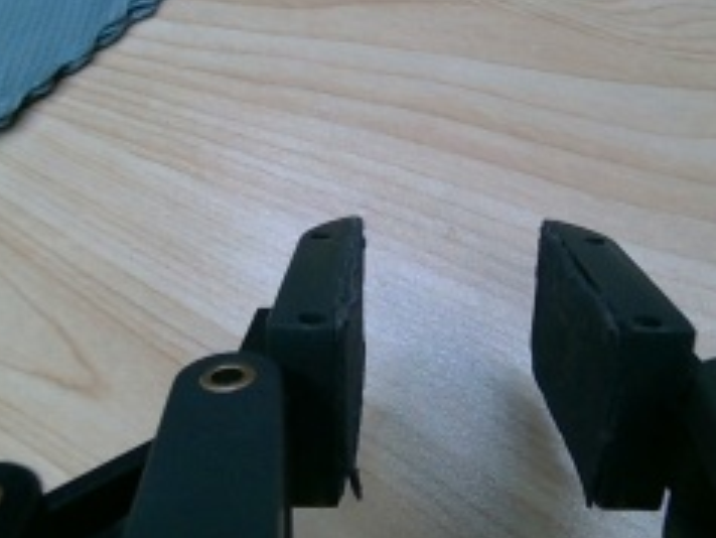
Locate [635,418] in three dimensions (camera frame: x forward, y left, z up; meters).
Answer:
(0.071, -0.031, -0.016)

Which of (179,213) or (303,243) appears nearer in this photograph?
(303,243)

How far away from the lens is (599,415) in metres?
0.073

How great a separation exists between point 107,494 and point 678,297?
0.338ft

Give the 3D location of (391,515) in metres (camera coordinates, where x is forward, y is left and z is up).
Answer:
(0.107, -0.006, -0.040)

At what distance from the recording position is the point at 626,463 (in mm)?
73

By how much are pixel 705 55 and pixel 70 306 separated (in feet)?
0.519

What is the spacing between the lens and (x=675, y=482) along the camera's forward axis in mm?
70

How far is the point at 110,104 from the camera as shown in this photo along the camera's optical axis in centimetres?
17.0

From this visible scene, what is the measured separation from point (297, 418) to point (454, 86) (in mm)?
108

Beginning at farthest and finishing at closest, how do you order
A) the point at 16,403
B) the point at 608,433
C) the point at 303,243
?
the point at 16,403
the point at 303,243
the point at 608,433

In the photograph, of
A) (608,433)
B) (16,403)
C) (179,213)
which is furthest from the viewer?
(179,213)

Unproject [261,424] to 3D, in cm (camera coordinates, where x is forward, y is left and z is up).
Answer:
(6.4, 0.9, -1.5)

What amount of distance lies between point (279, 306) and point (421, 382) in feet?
0.156

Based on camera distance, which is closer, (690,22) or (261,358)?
(261,358)

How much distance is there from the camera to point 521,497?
10.6 centimetres

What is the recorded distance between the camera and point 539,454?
109 mm

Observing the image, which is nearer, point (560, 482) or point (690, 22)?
point (560, 482)

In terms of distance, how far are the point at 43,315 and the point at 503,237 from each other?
0.309 feet

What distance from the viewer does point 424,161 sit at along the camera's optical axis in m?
0.147

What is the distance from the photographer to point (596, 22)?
0.168 metres

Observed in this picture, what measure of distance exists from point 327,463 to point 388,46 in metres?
0.123

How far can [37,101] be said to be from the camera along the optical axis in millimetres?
173
